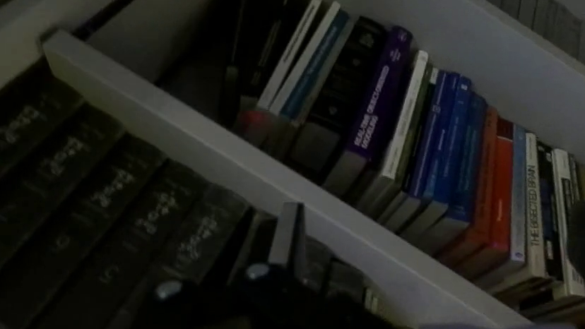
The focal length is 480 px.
nearer the camera? pixel (258,77) or pixel (137,222)
Answer in JSON.
Answer:
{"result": "pixel (137,222)"}
how far away is pixel (112,287) from the camera in this shot
[centimetres] Answer in JSON.
Answer:
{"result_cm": 45}
Depth of pixel (196,215) from the viewer? [centimetres] Answer in JSON.
Answer:
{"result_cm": 50}
